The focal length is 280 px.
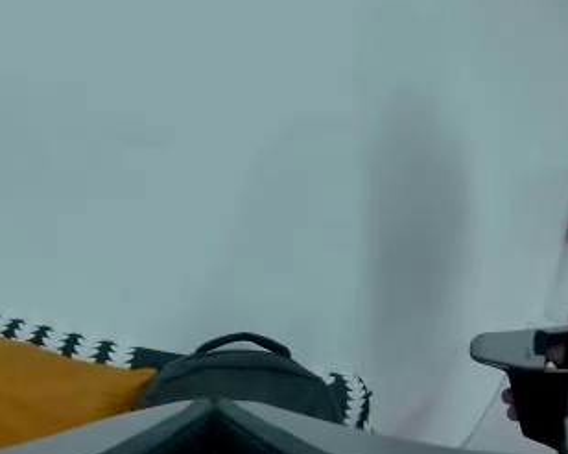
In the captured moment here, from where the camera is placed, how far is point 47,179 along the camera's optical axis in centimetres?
38.0

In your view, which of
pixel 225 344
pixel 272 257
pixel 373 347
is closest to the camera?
pixel 225 344

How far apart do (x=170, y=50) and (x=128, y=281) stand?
0.421 meters

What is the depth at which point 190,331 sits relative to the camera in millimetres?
472

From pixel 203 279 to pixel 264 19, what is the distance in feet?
1.594

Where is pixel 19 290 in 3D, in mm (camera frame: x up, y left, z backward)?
(-114, 507, -373)

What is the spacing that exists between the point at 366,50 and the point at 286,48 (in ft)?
0.507

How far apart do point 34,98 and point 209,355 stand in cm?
55.8

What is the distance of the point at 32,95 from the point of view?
359 millimetres

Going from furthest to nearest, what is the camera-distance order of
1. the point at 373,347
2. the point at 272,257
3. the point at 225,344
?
1. the point at 373,347
2. the point at 272,257
3. the point at 225,344

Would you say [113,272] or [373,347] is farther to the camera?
[373,347]

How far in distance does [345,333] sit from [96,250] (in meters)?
0.512

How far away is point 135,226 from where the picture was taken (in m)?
0.432

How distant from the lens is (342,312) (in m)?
0.547

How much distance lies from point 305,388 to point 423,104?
0.562 metres

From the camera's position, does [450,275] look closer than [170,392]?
No

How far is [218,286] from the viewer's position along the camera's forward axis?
0.479 metres

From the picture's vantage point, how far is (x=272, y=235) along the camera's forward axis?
0.495 m

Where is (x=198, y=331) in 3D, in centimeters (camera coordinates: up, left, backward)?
(-19.5, 15.5, -47.6)

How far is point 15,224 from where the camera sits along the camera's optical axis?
1.200 ft

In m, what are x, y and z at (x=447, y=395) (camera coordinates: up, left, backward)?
(-0.438, -0.473, -0.668)

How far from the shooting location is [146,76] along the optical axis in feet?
1.365

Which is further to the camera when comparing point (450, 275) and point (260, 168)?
point (450, 275)
